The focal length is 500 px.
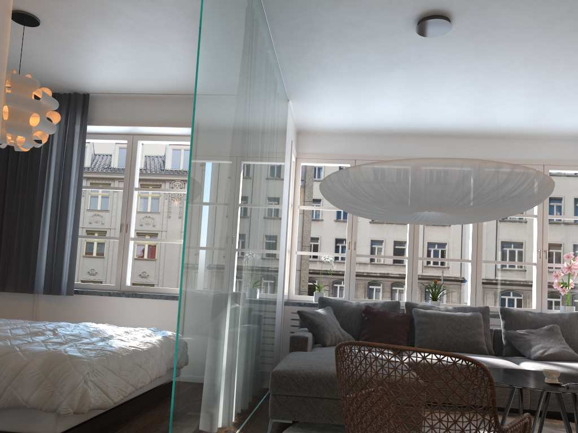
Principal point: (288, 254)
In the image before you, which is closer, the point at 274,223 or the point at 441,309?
the point at 274,223

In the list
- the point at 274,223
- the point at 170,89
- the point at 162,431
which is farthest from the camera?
the point at 170,89

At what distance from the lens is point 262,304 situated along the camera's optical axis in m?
3.88

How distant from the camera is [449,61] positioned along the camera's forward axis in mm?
3930

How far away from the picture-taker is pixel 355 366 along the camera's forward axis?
6.69 ft

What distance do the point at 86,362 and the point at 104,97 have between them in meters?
3.48

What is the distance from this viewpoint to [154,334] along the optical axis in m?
3.84

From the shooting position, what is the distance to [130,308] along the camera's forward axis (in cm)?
489

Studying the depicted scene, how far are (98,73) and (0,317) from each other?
2.62 m

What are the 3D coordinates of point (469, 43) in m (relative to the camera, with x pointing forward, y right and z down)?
(3.65, 1.32, -1.54)

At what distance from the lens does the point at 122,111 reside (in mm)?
5082

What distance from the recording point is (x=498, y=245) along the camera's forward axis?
5225 cm

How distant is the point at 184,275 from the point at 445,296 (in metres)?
57.5

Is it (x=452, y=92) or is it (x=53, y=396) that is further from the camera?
(x=452, y=92)

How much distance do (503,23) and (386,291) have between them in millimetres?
57324

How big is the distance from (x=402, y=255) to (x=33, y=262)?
56.6m

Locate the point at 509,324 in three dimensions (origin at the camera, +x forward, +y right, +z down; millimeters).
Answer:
(4793, 2122, 677)

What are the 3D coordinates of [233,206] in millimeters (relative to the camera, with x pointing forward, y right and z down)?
(2727, -304, -262)

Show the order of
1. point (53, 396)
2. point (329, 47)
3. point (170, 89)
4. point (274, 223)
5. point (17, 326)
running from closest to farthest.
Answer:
point (53, 396) < point (17, 326) < point (329, 47) < point (274, 223) < point (170, 89)

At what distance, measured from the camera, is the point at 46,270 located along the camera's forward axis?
4831 millimetres

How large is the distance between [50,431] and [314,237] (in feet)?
203

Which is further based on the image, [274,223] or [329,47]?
[274,223]

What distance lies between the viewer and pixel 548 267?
49488 mm
